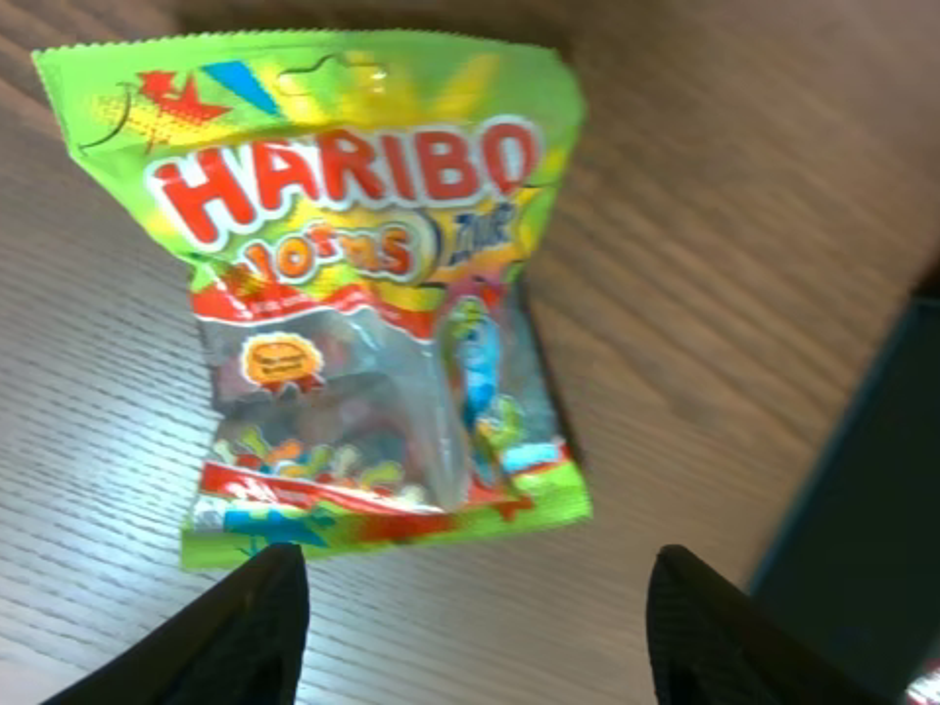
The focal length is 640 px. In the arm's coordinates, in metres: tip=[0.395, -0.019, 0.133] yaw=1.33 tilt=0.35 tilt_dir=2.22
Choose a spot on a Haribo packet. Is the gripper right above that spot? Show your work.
Haribo packet: at (331, 163)
Where the gripper would land: (390, 395)
Error right in the picture ≈ -0.017 m
Error up in the picture ≈ 0.069 m
Picture right, in the arm's axes = (cos(yaw), sin(yaw)) = (cos(1.33), sin(1.33)) = (0.238, 0.971)
Picture up, in the arm's axes = (-sin(yaw), cos(yaw)) = (-0.971, 0.238)
Move = error right * picture right + error up * picture up = -0.017 * (0.238, 0.971) + 0.069 * (-0.971, 0.238) = (-0.071, 0.000) m
Target = tip + move = (0.395, -0.019) + (-0.071, 0.000) = (0.324, -0.019) m
Distance to move = sqrt((-0.071)^2 + 0.000^2) = 0.071 m
Lined up (within 0.02 m)? 0.071 >= 0.02, so no
